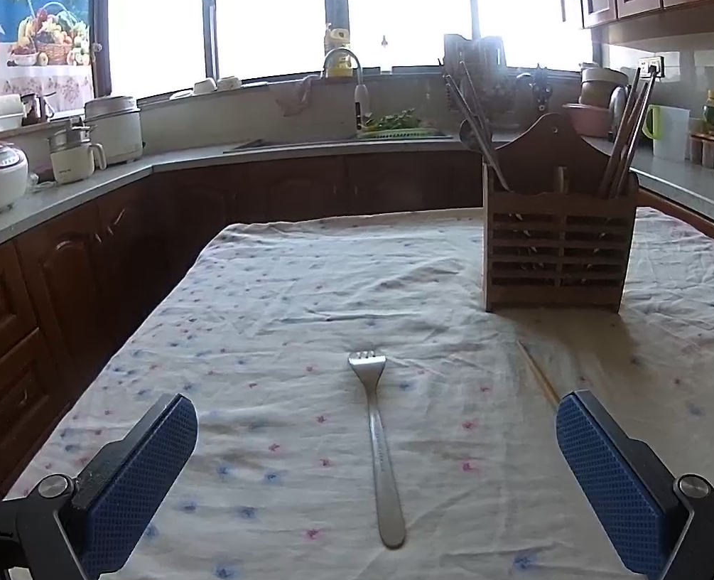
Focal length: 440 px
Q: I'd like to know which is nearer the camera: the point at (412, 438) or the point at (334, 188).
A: The point at (412, 438)
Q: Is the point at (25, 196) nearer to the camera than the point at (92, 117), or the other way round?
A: The point at (25, 196)
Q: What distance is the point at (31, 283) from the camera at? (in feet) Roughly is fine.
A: 3 ft
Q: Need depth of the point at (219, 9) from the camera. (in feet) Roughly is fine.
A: 6 ft
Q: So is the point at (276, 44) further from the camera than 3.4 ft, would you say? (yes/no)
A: Yes
